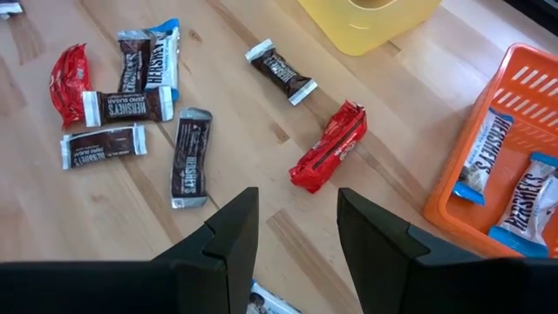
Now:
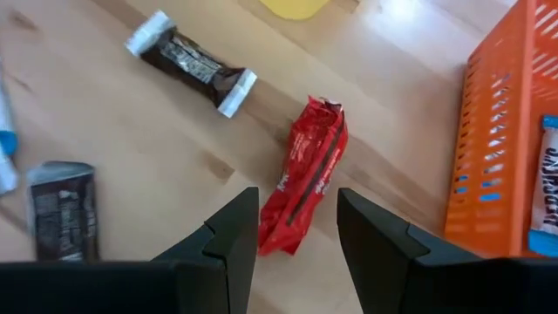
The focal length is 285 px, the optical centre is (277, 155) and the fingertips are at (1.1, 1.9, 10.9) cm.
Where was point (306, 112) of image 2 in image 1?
[341, 108]
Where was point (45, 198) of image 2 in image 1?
[185, 126]
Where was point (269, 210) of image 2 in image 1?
[304, 160]
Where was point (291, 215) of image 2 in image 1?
[316, 164]
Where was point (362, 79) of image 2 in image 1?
[389, 100]
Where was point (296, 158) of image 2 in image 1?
[328, 133]
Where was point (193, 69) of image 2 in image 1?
[279, 73]
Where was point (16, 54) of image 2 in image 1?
[187, 51]
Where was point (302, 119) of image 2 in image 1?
[338, 113]
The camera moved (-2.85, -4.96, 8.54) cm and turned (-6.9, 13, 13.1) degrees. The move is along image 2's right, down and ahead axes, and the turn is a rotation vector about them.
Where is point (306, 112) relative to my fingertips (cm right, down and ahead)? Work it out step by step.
Match in image 1: (341, 108)
Lens distortion: small
Without the rotation = (341, 108) rotated by (6.9, -13, -13.1) degrees = (260, 67)
Disparity in x = 260 − 306 = -46 px
Pixels from centre = 260 − 277 = -17 px
Depth = (focal length × move right − pixels from centre × move ahead) / disparity = (285 × (-2.85) − (-17) × 8.54) / (-46) = (-812.25 − (-145.18)) / (-46) = -667.07 / (-46) = 14.5 cm
Right of the camera = (x − centre x) × depth / focal length = (306 − 277) × 14.5 / 285 = 1.5 cm
Down from the camera = (y − centre y) × depth / focal length = (112 − 155) × 14.5 / 285 = -2.2 cm
From the fingertips = (right, down, depth) − fingertips = (1.5, -2.2, 14.5) − (1.1, 1.9, 10.9) = (0.4, -4.1, 3.6) cm
Between the fingers? no
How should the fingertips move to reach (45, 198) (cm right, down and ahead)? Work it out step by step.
Match in image 1: (185, 126)
Lens distortion: small
Without the rotation = (185, 126) rotated by (6.9, -13, -13.1) degrees = (96, 118)
Disparity in y = 118 − 198 = -80 px
Pixels from centre = 118 − 155 = -37 px
Depth = (focal length × move down − pixels from centre × move ahead) / disparity = (285 × (-4.96) − (-37) × 8.54) / (-80) = (-1413.6 − (-315.98)) / (-80) = -1097.62 / (-80) = 13.7 cm
Right of the camera = (x − centre x) × depth / focal length = (45 − 277) × 13.7 / 285 = -11.2 cm
Down from the camera = (y − centre y) × depth / focal length = (198 − 155) × 13.7 / 285 = 2.1 cm
From the fingertips = (right, down, depth) − fingertips = (-11.2, 2.1, 13.7) − (1.1, 1.9, 10.9) = (-12.3, 0.2, 2.8) cm
Between the fingers? no
